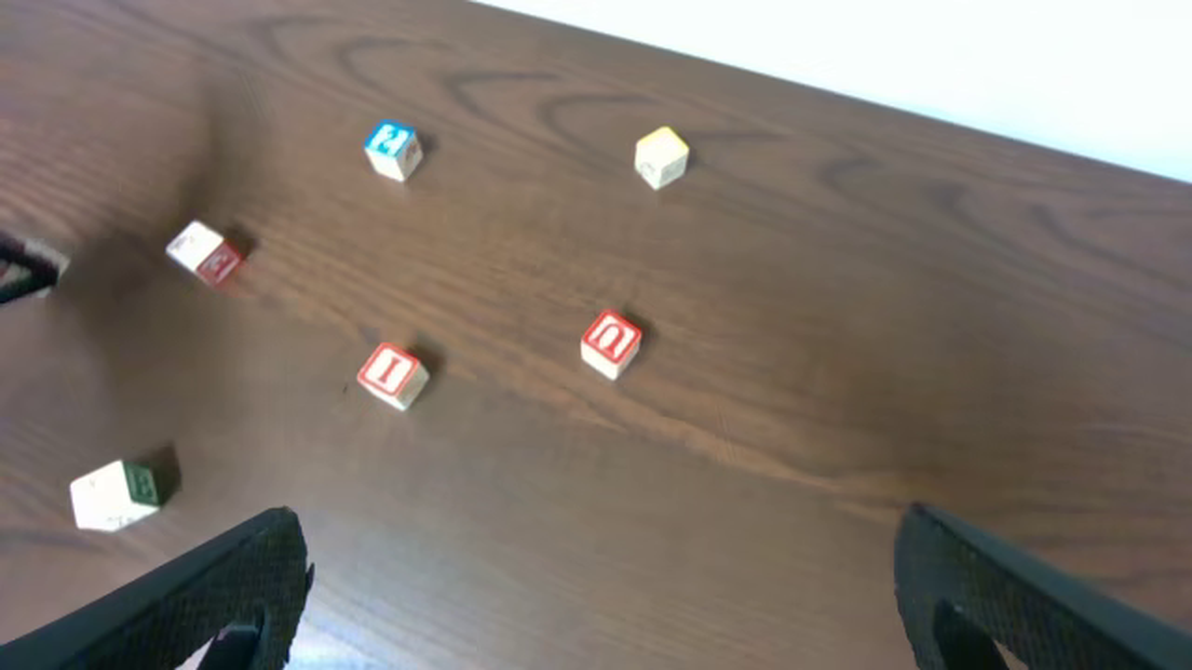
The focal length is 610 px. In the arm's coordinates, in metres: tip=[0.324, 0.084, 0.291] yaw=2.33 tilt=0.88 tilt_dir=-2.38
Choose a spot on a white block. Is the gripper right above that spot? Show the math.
White block: pixel (660, 160)
Going straight down, the gripper lands at: (596, 603)
Error right in the image ~ 0.049 m
Error up in the image ~ 0.309 m
Image right, in the arm's axes = (cos(yaw), sin(yaw)) = (cos(2.33), sin(2.33)) = (-0.688, 0.725)
Image up, in the arm's axes = (-sin(yaw), cos(yaw)) = (-0.725, -0.688)
Move = error right * image right + error up * image up = 0.049 * (-0.688, 0.725) + 0.309 * (-0.725, -0.688) = (-0.258, -0.177) m
New position = tip + move = (0.324, 0.084) + (-0.258, -0.177) = (0.066, -0.093) m
Distance to move = sqrt((-0.258)**2 + (-0.177)**2) = 0.313 m
Lined up (within 0.02 m)? 0.313 >= 0.02, so no
